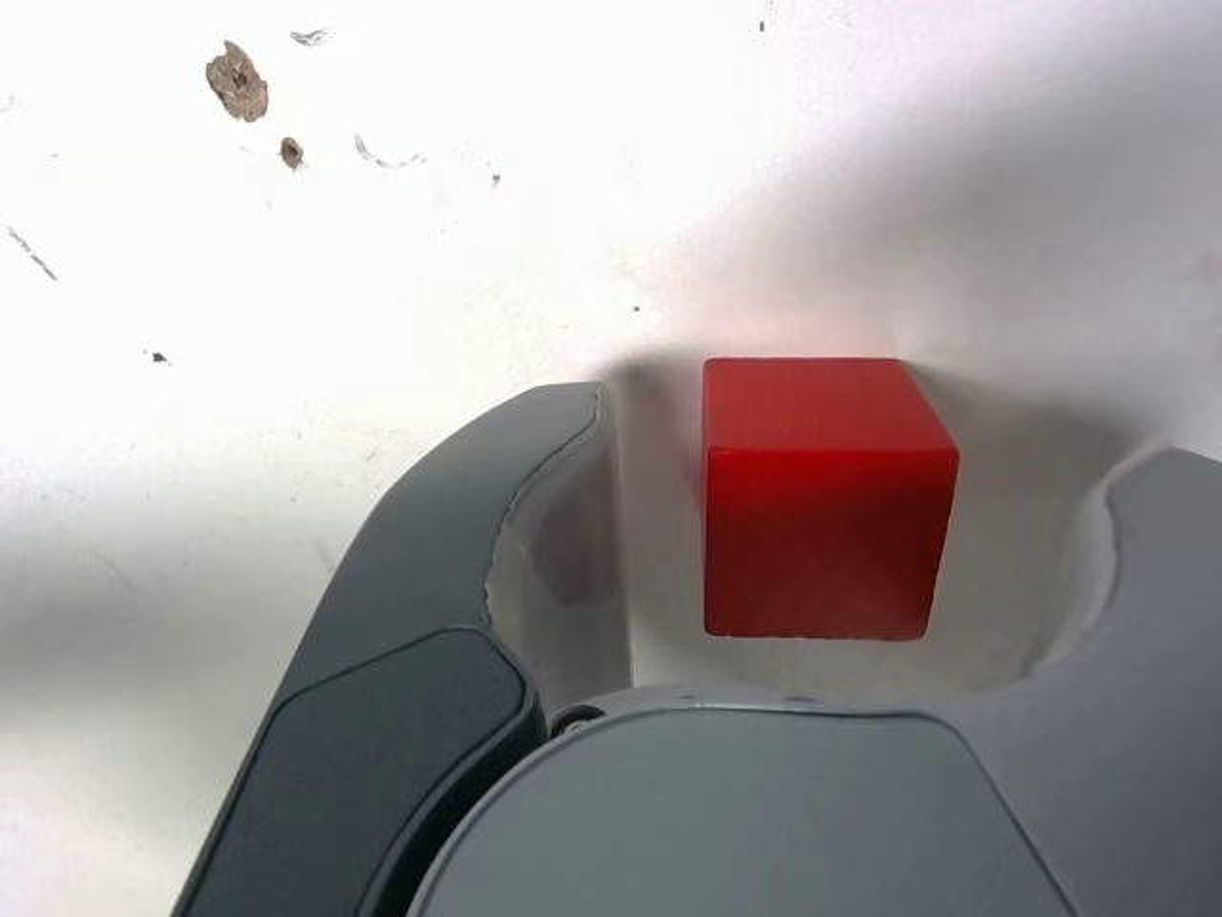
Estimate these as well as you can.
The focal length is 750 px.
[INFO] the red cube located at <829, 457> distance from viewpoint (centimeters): 12
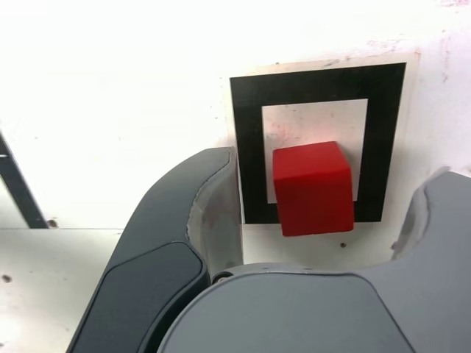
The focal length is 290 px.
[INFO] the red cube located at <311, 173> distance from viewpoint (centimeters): 15
